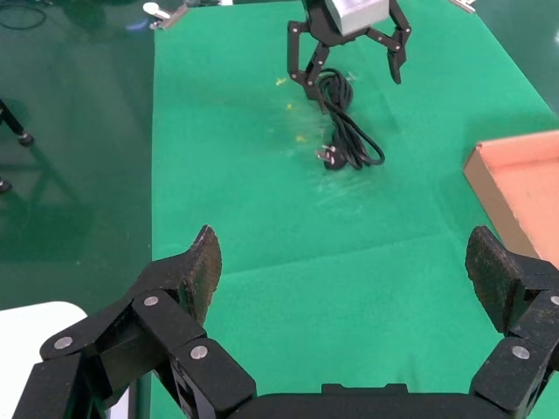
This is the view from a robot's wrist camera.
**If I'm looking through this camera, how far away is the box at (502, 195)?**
roughly 0.426 metres

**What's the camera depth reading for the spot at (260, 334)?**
roughly 0.366 metres

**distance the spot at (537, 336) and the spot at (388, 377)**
roughly 0.300 metres

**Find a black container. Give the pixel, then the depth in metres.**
This photo doesn't show any black container.

